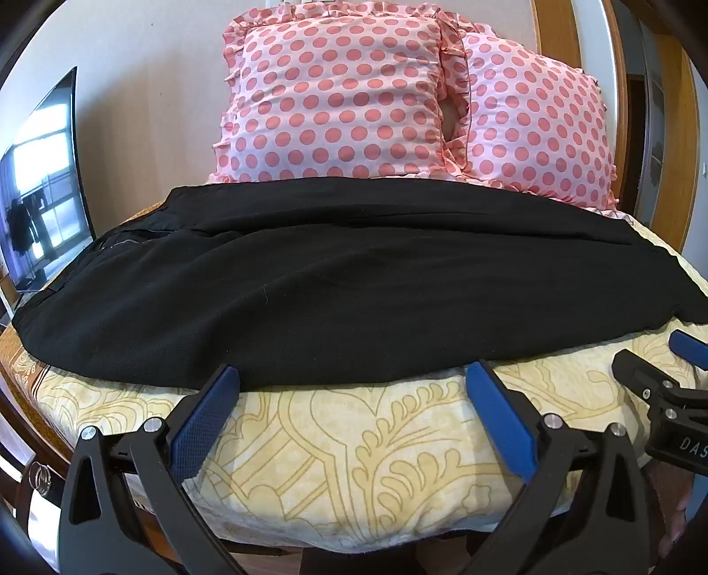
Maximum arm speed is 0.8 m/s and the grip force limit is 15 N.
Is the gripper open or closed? It is open.
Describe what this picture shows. A black cloth lies across a bed with a pale yellow patterned cover and two pink polka-dot pillows, with dark gripper fingers with blue pads in the foreground.
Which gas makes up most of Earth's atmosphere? Nitrogen makes up most of Earth's atmosphere.
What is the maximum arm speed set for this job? The maximum arm speed is 0.8 m/s.
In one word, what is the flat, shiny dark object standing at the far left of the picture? Television
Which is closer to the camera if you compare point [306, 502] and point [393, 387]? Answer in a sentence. Depth-wise, of point [306, 502] and point [393, 387], the nearer is point [306, 502].
